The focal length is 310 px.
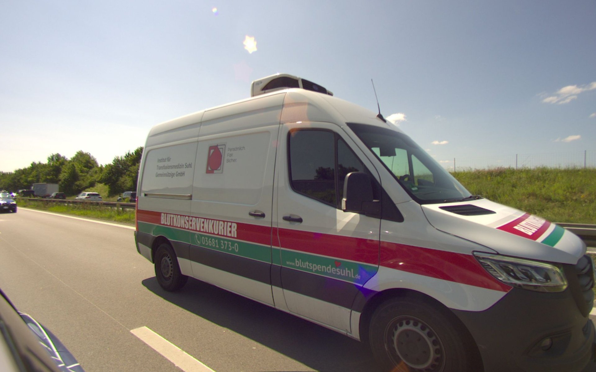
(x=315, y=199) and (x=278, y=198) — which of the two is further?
(x=315, y=199)

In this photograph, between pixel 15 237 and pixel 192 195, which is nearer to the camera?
pixel 192 195

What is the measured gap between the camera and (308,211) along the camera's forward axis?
11.8 feet

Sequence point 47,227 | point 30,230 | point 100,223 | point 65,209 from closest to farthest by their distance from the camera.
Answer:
point 30,230 < point 47,227 < point 100,223 < point 65,209

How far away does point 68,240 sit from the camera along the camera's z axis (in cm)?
963

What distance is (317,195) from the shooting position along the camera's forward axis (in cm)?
488

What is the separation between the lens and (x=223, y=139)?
465cm

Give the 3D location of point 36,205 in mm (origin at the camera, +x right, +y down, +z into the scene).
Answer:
(-25547, 2021, 30741)

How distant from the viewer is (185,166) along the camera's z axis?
4.17m

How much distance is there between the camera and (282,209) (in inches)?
138

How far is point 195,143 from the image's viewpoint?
4.34 metres

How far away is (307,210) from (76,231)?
465 inches

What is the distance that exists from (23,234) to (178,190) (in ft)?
33.7

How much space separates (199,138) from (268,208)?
1.67 m

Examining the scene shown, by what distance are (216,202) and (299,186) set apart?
138 cm

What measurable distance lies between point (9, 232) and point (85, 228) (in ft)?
7.89

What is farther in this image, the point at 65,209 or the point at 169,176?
the point at 65,209

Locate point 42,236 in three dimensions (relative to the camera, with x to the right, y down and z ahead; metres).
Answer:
(-8.30, 1.67, 10.23)

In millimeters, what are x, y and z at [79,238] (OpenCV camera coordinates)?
(-6745, 1644, 9777)

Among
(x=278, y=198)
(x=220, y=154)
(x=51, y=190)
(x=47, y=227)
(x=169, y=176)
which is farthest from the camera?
(x=51, y=190)

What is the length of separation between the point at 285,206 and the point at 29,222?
18396 millimetres

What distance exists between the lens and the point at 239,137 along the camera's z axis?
4.89m

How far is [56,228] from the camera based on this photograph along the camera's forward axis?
13014 mm
